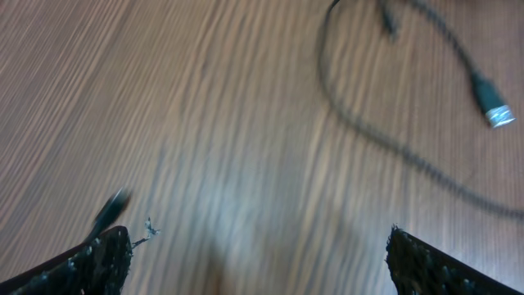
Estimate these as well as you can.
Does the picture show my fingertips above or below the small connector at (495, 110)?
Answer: below
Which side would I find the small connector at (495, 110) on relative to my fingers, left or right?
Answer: right
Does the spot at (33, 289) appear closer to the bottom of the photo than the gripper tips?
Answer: yes
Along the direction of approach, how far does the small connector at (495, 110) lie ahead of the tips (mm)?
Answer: 136
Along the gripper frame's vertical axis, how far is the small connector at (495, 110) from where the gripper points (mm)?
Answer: 5 up
